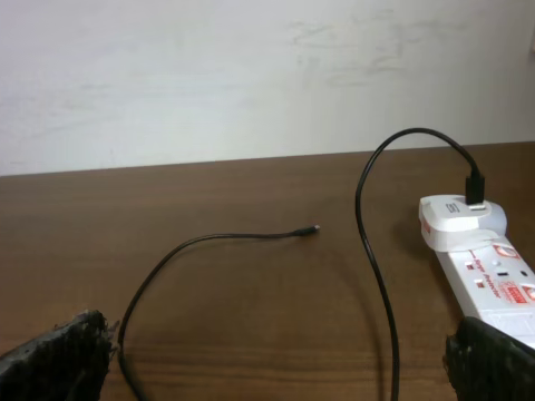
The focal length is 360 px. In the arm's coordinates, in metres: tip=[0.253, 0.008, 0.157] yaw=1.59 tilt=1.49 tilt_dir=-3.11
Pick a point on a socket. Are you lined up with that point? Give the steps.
Socket: at (512, 294)
Spot straight below the gripper: below the picture
Offset right in the picture ≈ 0.167 m
Offset up in the picture ≈ 0.148 m
Picture right, in the arm's axes = (cos(yaw), sin(yaw)) = (cos(1.59), sin(1.59)) = (-0.019, 1.000)
Picture up, in the arm's axes = (-sin(yaw), cos(yaw)) = (-1.000, -0.019)
Move = offset right * picture right + offset up * picture up = 0.167 * (-0.019, 1.000) + 0.148 * (-1.000, -0.019) = (-0.151, 0.164) m
New position = tip + move = (0.253, 0.008) + (-0.151, 0.164) = (0.102, 0.172) m
Distance to move = sqrt((-0.151)^2 + 0.164^2) = 0.223 m
Lined up (within 0.02 m)? 0.223 >= 0.02, so no
